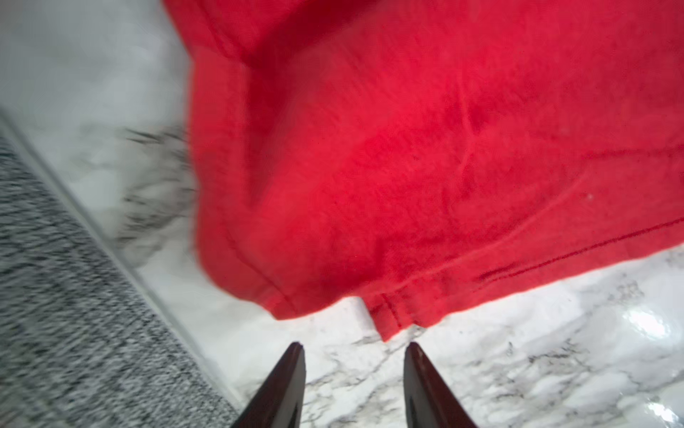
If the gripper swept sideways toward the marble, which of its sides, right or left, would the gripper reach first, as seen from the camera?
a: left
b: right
a
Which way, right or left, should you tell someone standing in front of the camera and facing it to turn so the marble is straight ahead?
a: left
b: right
a
